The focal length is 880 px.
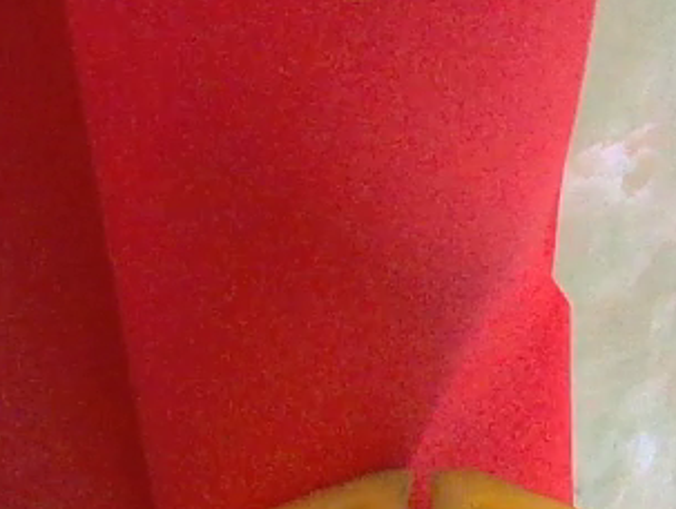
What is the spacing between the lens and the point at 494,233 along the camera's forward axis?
9.2 cm

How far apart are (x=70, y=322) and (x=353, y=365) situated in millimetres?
28

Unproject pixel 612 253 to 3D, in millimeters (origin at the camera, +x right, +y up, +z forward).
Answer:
(37, 0, 117)

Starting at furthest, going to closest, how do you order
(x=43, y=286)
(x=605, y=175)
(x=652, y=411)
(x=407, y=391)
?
1. (x=652, y=411)
2. (x=605, y=175)
3. (x=407, y=391)
4. (x=43, y=286)

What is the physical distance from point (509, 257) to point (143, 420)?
0.04m

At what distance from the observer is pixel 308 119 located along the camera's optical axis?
2.85 inches

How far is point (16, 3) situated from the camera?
0.06 meters

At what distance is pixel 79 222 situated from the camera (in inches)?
2.49

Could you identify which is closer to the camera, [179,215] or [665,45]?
[179,215]

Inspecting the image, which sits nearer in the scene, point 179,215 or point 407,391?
point 179,215

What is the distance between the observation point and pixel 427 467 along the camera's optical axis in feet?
0.31

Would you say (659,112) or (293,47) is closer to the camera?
(293,47)

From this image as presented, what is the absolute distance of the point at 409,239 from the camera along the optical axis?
0.08 meters

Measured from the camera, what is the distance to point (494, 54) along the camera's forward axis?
0.08 m

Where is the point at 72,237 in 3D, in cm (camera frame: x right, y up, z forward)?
(-1.9, 0.1, 6.3)

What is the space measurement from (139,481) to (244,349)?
1.3cm

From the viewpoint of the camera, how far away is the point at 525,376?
104mm

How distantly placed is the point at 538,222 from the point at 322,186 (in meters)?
0.03

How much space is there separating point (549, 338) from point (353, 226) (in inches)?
1.52

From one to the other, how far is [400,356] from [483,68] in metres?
0.03

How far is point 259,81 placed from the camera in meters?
0.07

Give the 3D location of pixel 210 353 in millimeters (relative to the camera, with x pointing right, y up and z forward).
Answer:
(-10, -8, 74)

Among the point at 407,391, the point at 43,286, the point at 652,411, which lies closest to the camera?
the point at 43,286
